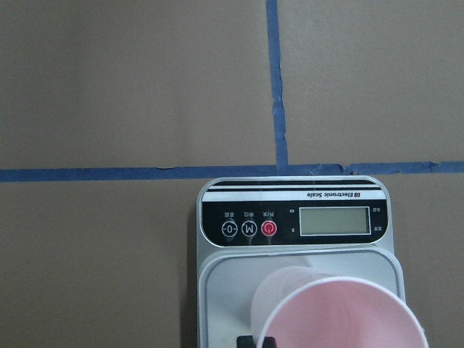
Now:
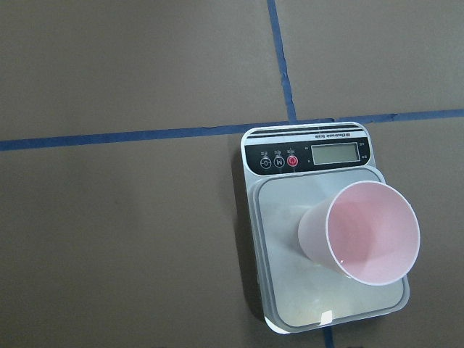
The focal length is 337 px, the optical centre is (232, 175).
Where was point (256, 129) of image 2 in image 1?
[222, 179]
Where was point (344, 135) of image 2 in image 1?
[352, 195]
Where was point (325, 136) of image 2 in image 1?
[322, 195]
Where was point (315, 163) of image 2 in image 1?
[301, 234]
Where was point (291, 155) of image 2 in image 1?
[267, 220]
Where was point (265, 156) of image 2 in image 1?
[230, 219]
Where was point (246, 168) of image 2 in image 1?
[200, 235]
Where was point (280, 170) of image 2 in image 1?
[249, 239]
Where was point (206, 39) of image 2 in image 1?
[173, 45]
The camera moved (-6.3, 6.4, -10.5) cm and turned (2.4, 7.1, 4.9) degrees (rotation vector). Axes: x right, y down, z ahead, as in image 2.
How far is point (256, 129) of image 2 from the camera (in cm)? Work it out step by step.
Same point in image 1: (222, 179)
Lens distortion: small
Without the rotation = (222, 179) rotated by (-2.4, -7.1, -4.9) degrees = (181, 196)
Parallax in x = 181 − 256 = -75 px
Pixels from centre = 181 − 232 = -51 px
Depth = (focal length × move right − pixels from centre × move ahead) ÷ parallax = (337 × (-6.3) − (-51) × (-10.5)) ÷ (-75) = (-2123.1 − 535.5) ÷ (-75) = -2658.6 ÷ (-75) = 35.4 cm
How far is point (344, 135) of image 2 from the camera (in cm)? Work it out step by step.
Same point in image 1: (352, 195)
Lens distortion: small
Without the rotation = (352, 195) rotated by (-2.4, -7.1, -4.9) degrees = (309, 200)
Parallax in y = 200 − 135 = 65 px
Pixels from centre = 200 − 175 = 25 px
Depth = (focal length × move down − pixels from centre × move ahead) ÷ parallax = (337 × 6.4 − 25 × (-10.5)) ÷ 65 = (2156.8 − (-262.5)) ÷ 65 = 2419.3 ÷ 65 = 37.2 cm
